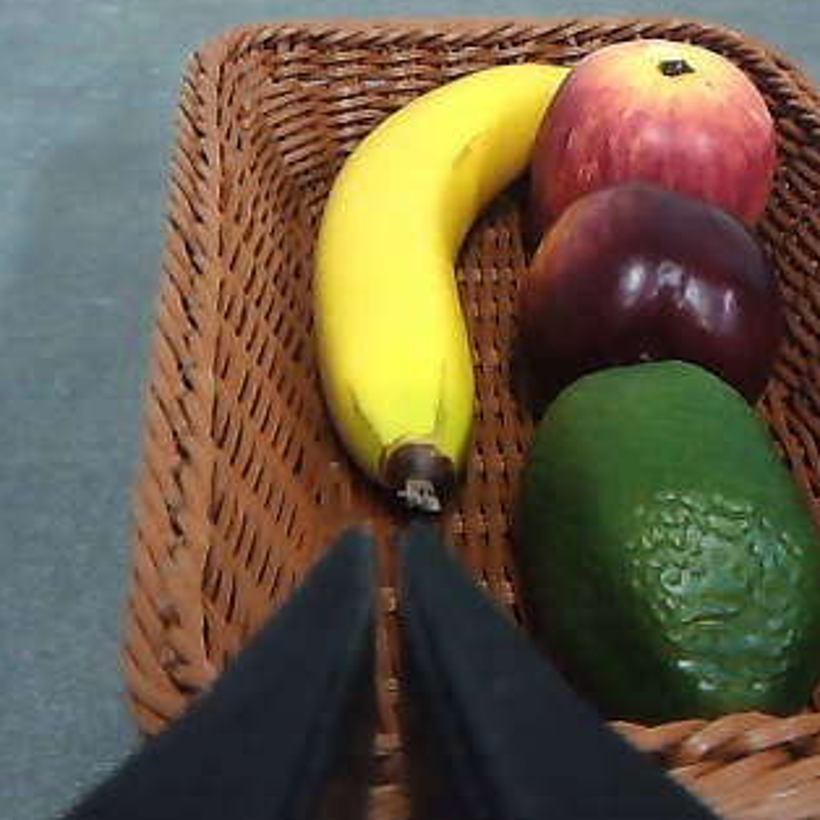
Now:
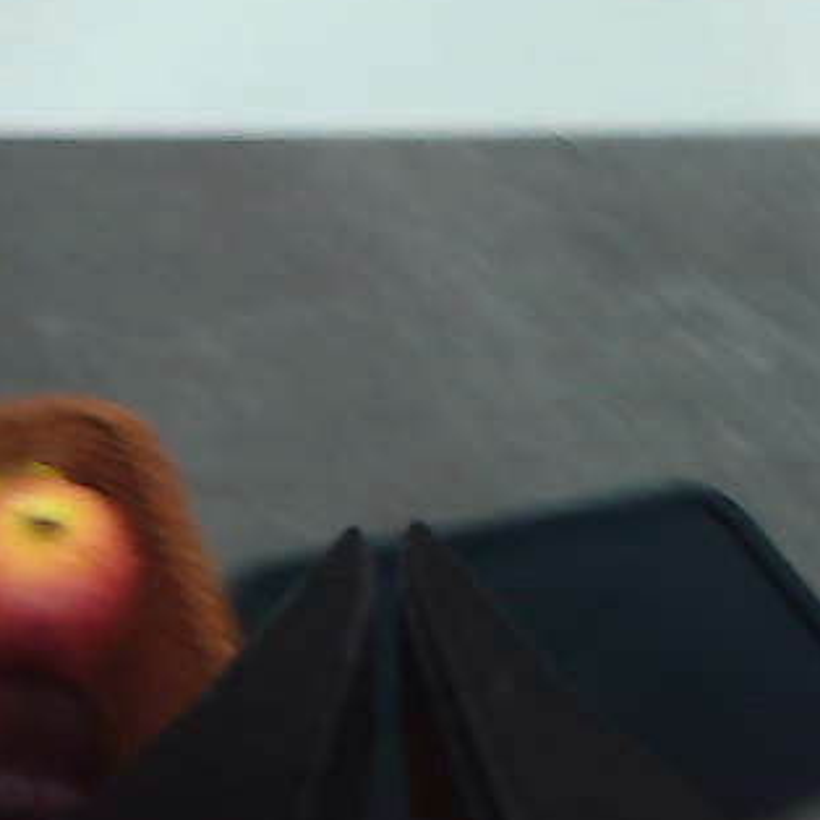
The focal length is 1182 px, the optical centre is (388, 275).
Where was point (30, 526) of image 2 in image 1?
[658, 66]
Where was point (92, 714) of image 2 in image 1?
[749, 236]
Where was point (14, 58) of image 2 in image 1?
out of view
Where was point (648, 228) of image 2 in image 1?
out of view
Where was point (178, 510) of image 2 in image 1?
out of view
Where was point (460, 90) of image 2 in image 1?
out of view
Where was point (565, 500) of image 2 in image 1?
out of view
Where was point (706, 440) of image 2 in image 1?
out of view
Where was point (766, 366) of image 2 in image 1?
out of view
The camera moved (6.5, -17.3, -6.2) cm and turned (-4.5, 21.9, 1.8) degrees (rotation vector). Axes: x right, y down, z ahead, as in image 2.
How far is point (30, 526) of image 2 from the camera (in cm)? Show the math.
Match in image 1: (658, 66)
Lens distortion: small
Corrected for the turn = (658, 66) rotated by (4.5, -21.9, -1.8) degrees = (192, -31)
Shift in y = -31 - 526 = -557 px
Pixels from centre = -31 - 275 = -306 px
Depth = (focal length × move down - pixels from centre × move ahead) / shift = (1182 × (-17.3) - (-306) × (-6.2)) / (-557) = (-20448.6 - 1897.2) / (-557) = -22345.8 / (-557) = 40.1 cm
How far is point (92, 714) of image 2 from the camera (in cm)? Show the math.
Match in image 1: (749, 236)
Lens distortion: small
Corrected for the turn = (749, 236) rotated by (4.5, -21.9, -1.8) degrees = (284, 141)
Shift in y = 141 - 714 = -573 px
Pixels from centre = 141 - 275 = -134 px
Depth = (focal length × move down - pixels from centre × move ahead) / shift = (1182 × (-17.3) - (-134) × (-6.2)) / (-573) = (-20448.6 - 830.8) / (-573) = -21279.4 / (-573) = 37.1 cm
